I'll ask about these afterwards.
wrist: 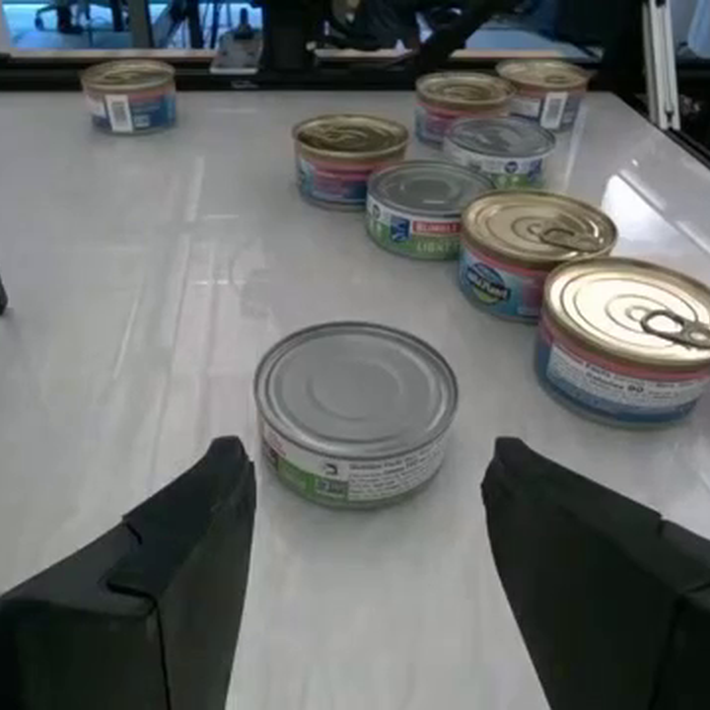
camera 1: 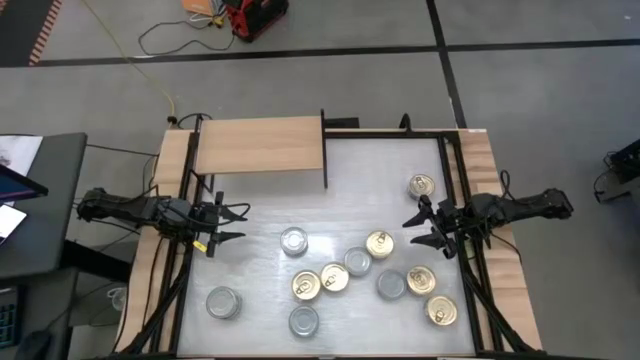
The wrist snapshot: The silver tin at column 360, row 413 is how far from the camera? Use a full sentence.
The distance from the camera to the silver tin at column 360, row 413 is 29.5 centimeters.
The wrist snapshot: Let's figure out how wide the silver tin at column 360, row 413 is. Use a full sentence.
The real width of the silver tin at column 360, row 413 is roughly 9.1 centimeters.
